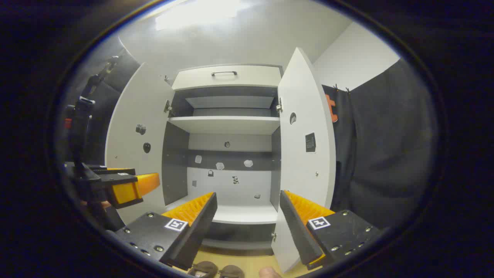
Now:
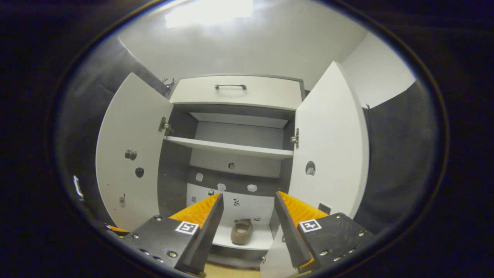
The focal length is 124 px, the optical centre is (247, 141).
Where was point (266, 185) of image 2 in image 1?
[260, 159]
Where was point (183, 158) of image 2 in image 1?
[182, 142]
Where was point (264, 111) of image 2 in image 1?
[252, 90]
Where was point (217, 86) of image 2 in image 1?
[213, 74]
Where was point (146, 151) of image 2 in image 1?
[153, 128]
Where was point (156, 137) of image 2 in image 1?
[161, 117]
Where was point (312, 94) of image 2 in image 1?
[286, 74]
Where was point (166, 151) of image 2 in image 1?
[169, 132]
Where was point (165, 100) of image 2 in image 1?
[169, 87]
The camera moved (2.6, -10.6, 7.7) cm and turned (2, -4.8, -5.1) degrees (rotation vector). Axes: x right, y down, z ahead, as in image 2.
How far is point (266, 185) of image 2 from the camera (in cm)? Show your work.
Same point in image 1: (260, 159)
Lens distortion: too large to triangulate
Estimated depth ≈ 60.3 cm
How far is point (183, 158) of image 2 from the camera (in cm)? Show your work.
Same point in image 1: (182, 142)
Lens distortion: too large to triangulate
Estimated depth ≈ 57.9 cm
